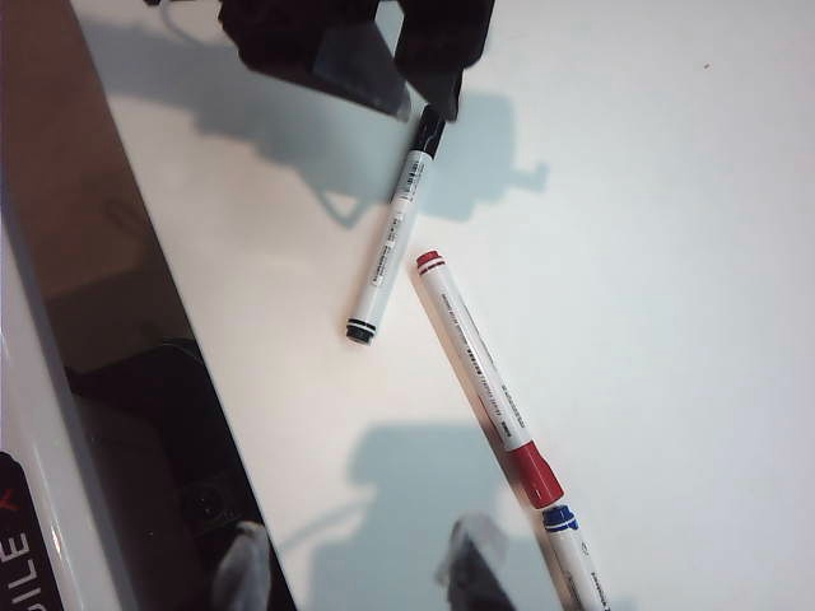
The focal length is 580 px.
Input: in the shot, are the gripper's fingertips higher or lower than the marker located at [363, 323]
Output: In the shot, the gripper's fingertips appear lower than the marker located at [363, 323].
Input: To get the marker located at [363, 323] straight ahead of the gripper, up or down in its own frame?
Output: In gripper coordinates, the vertical direction toward the marker located at [363, 323] is down.
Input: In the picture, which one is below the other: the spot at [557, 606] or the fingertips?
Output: In the picture, the spot at [557, 606] is below the fingertips.
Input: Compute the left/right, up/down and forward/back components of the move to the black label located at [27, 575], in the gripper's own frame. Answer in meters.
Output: Move the gripper 0.179 meters left, 0.174 meters down and 0.101 meters forward.
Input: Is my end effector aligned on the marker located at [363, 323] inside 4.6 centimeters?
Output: No
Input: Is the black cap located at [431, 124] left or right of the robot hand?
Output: That's right.
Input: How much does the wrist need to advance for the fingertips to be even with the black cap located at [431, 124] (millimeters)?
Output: About 276 millimeters along the axis.
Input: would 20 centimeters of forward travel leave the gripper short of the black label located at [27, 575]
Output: No
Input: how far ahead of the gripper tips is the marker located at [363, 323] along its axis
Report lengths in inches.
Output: It's 7.6 inches.
